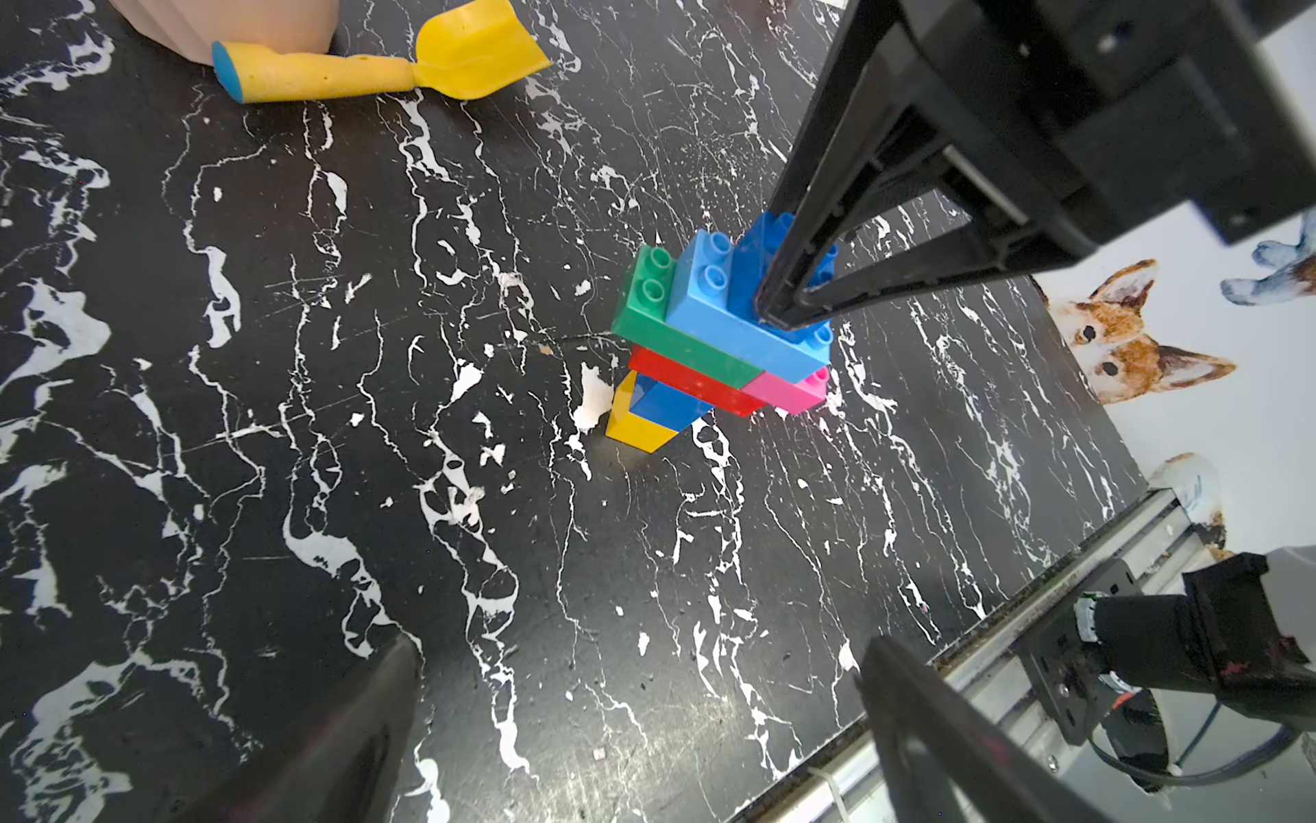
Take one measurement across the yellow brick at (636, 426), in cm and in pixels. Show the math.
True span ≈ 4.1 cm
Edge pixels: (615, 395), (653, 451)
Apparent span = √((653 − 615)² + (451 − 395)²) = 68 px
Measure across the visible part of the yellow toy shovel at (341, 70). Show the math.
True span ≈ 19.6 cm
Edge pixels: (225, 90), (533, 39)
Apparent span = √((533 − 225)² + (90 − 39)²) = 312 px
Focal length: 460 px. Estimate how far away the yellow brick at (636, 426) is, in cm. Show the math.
Distance from the camera = focal length × true span / apparent span = 460 × 4.1 / 68 = 27.7 cm
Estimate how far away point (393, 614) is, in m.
0.204
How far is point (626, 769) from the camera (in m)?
0.220
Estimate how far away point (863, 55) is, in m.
0.127
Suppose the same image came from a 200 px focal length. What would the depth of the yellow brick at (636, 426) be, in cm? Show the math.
Distance from the camera = focal length × true span / apparent span = 200 × 4.1 / 68 = 12.1 cm
